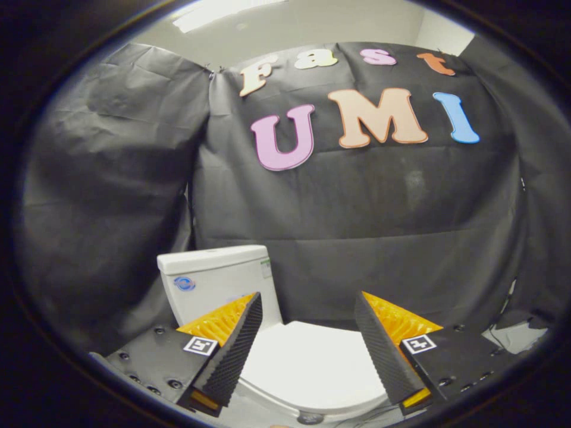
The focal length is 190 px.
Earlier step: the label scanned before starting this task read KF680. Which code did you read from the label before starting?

KF680

Determine whether the black cloth wall seen at x=379, y=238 or the tank seen at x=213, y=279 is closer to the camera. Reply in plain English.

The tank is closest.

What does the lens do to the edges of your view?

Dark, rounded edges with fisheye distortion.

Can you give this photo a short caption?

An open gripper faces a white toilet in front of black cloth with colourful letters on it.

how far between the black cloth wall seen at x=379, y=238 and the tank seen at x=213, y=279
Reply in plain English.

roughly 52.6 centimetres

The surface at x=323, y=171 and the surface at x=256, y=168: how much farther off is the second one? Reply in plain English.

Around 12.0 centimetres deeper.

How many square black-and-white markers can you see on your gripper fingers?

There are two square markers, one on each finger.

